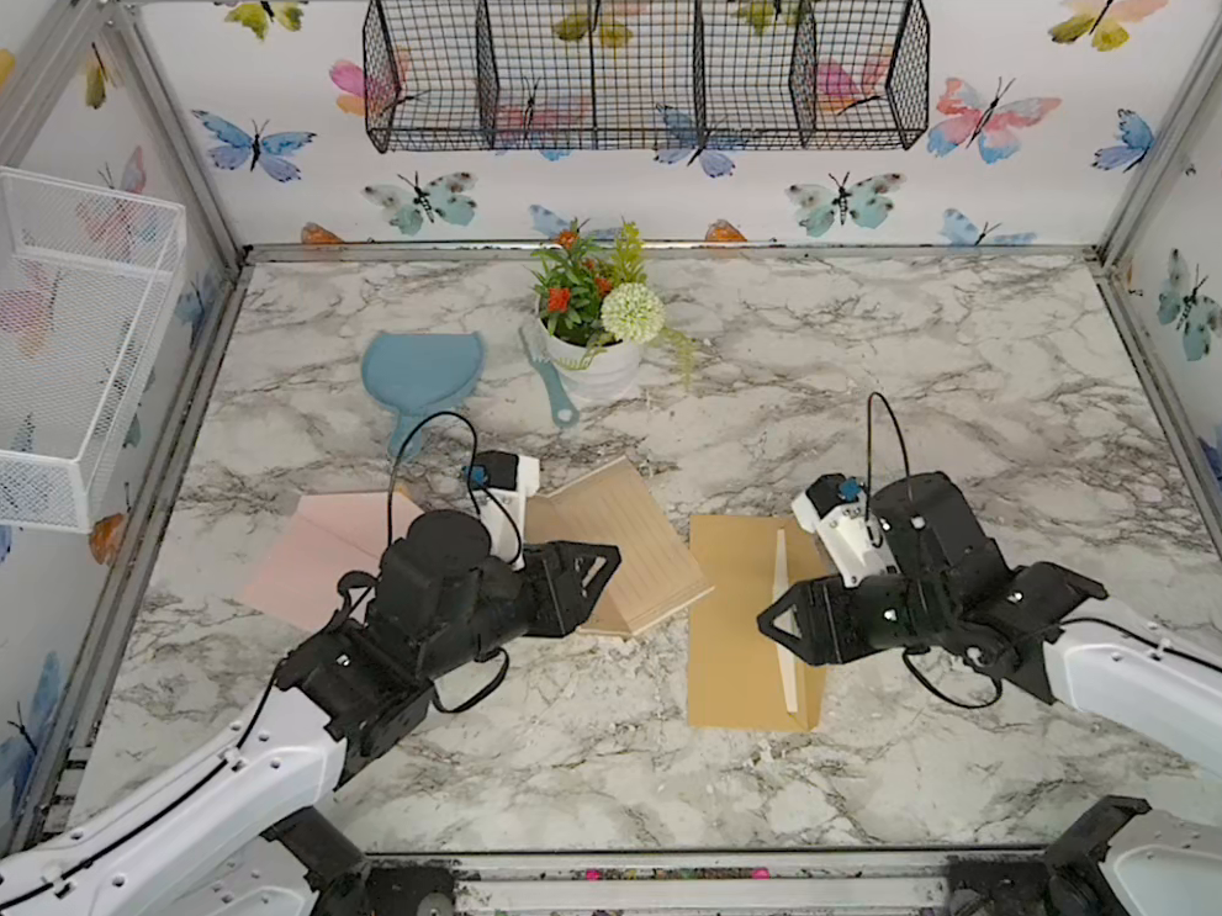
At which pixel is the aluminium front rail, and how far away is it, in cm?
(860, 911), 76.7 cm
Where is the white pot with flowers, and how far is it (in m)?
(596, 308), 0.973 m
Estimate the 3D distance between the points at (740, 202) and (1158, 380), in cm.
57.0
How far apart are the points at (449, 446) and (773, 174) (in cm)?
53.5
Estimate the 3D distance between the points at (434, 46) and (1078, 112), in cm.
76.1
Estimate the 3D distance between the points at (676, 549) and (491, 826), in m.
0.310
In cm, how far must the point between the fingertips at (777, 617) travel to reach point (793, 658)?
8.6
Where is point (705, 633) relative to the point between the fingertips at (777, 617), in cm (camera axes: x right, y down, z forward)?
-5.7, 3.9, 8.0
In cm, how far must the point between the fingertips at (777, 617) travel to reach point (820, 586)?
10.9
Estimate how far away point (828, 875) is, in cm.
78.5
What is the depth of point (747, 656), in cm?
89.4
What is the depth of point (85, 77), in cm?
97.6
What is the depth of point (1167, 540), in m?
0.975
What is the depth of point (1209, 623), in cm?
91.7
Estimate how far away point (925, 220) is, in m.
1.240
